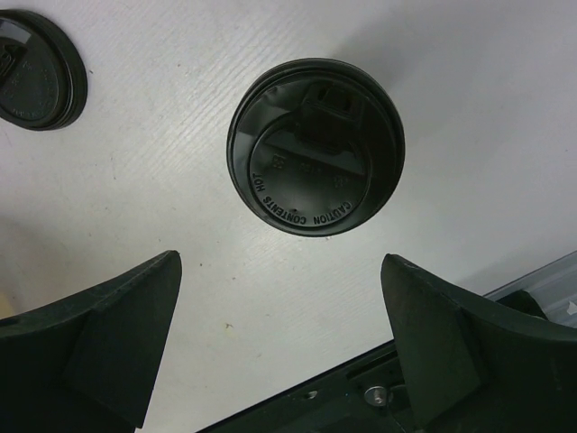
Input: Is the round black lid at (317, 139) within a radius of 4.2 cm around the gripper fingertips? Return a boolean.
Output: false
